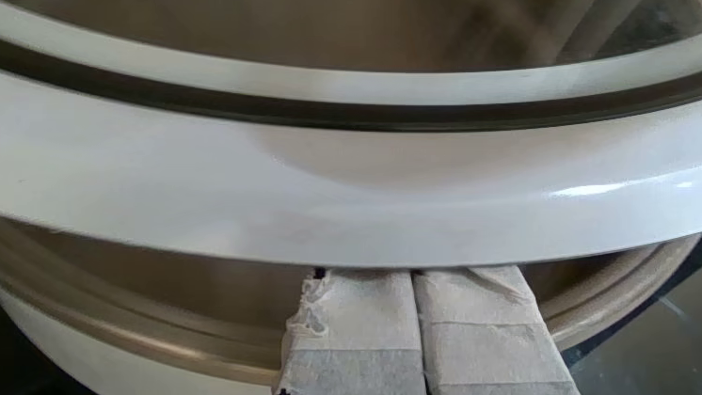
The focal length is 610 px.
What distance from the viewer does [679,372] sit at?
31.8cm

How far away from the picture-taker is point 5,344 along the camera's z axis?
268 millimetres

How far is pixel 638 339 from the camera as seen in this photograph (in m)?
0.325

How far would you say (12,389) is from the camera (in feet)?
0.842
